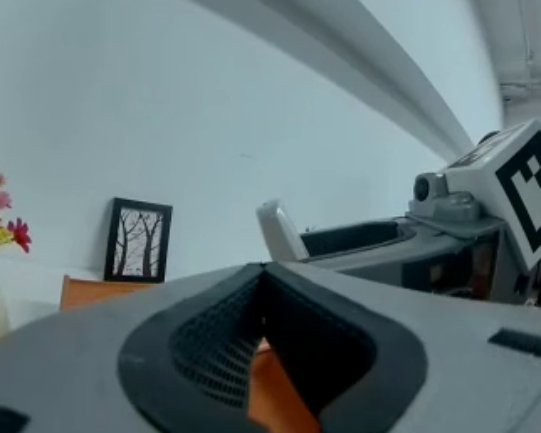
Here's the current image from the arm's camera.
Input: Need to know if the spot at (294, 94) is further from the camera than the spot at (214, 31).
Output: Yes
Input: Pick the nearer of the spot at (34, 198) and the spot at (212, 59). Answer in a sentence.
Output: That would be the spot at (34, 198).
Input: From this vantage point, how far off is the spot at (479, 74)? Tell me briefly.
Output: Looks like 1612 mm.
